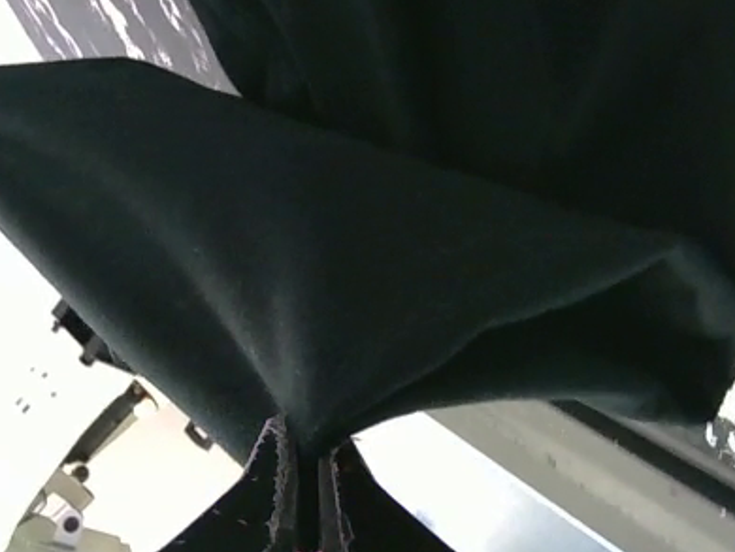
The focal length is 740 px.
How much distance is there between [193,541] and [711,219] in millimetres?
204

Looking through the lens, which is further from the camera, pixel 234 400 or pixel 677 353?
pixel 677 353

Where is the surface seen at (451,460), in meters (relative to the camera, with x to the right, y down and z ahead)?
(0.069, 0.153, 0.608)

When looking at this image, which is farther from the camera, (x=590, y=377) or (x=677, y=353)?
(x=677, y=353)

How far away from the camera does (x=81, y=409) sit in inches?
22.34

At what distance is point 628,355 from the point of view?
26.7 cm

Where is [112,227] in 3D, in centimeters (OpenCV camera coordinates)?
(-8.0, -1.5, 22.9)

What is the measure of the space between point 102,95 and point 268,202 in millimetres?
118

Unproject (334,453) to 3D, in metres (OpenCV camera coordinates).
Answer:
(-0.005, 0.028, 0.117)

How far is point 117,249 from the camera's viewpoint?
22.4cm

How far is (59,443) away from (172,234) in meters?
0.43

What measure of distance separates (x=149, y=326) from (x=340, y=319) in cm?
6.7

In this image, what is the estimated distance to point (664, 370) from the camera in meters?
0.27

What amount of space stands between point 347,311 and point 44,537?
107.4 centimetres

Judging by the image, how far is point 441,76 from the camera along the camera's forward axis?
287mm

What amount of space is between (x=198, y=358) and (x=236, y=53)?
0.807 ft

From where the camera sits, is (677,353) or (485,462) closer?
(677,353)

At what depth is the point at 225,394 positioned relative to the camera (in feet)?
0.58

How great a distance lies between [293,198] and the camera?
20.2cm

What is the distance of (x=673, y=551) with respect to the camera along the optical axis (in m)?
0.41

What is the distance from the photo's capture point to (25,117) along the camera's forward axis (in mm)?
276

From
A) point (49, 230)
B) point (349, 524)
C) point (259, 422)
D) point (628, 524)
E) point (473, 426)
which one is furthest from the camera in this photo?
point (473, 426)

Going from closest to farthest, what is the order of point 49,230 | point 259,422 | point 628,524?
point 259,422 → point 49,230 → point 628,524
